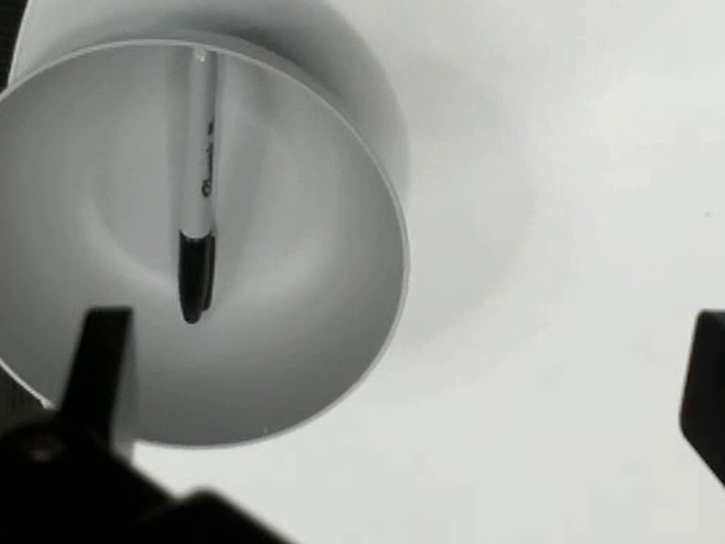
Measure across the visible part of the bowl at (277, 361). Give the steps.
Real size ≈ 16.0 cm
Edges: (173, 39), (173, 445)
Apparent size = 445 - 39 = 406 px
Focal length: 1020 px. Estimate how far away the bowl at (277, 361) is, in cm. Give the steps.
Depth = focal length * real size / apparent size = 1020 * 16.0 / 406 = 40.2 cm
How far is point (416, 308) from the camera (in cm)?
44.9
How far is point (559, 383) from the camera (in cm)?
45.9
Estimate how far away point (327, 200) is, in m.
0.416
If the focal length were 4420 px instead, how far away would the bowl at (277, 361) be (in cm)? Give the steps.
Depth = focal length * real size / apparent size = 4420 * 16.0 / 406 = 174.2 cm
